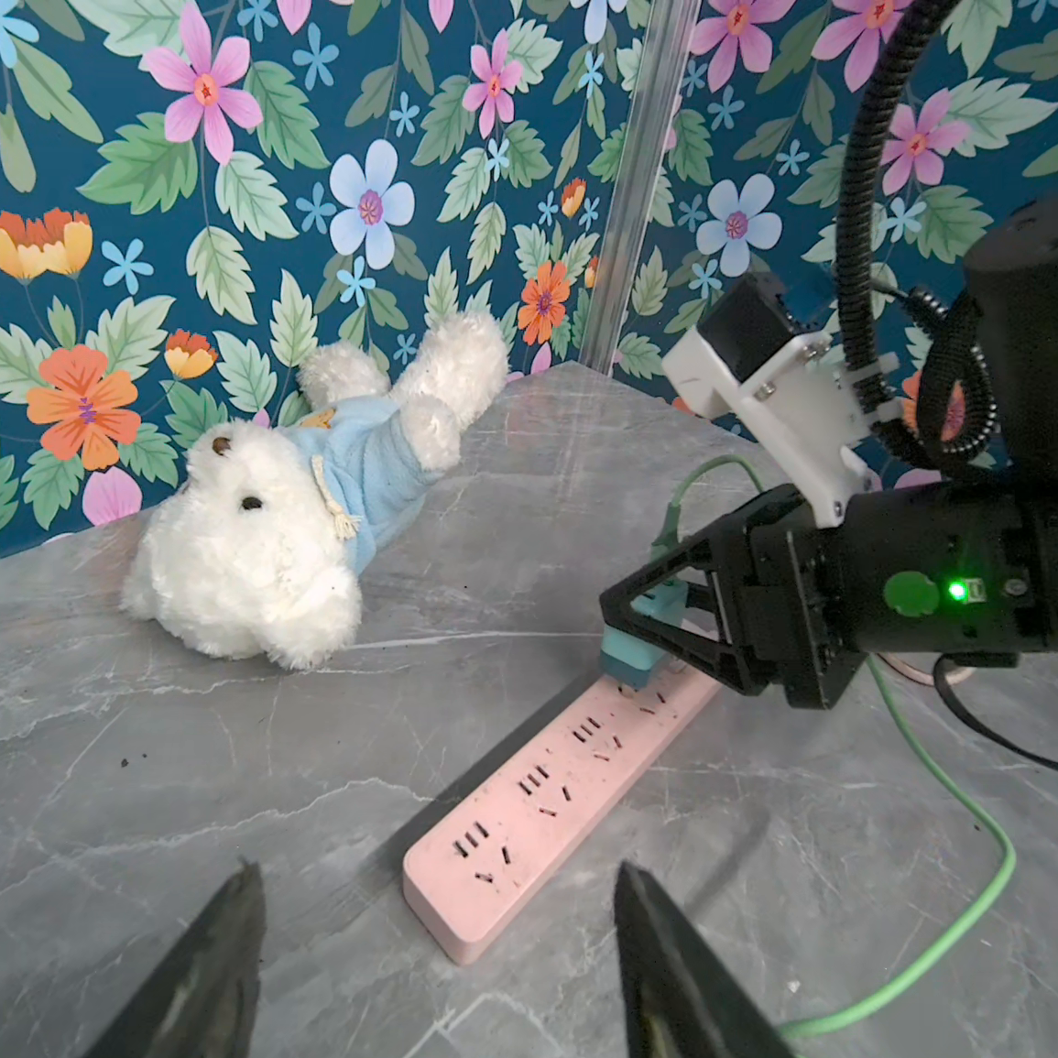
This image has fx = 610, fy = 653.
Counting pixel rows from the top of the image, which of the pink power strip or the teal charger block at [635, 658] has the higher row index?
The pink power strip
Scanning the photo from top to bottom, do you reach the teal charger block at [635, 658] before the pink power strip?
Yes
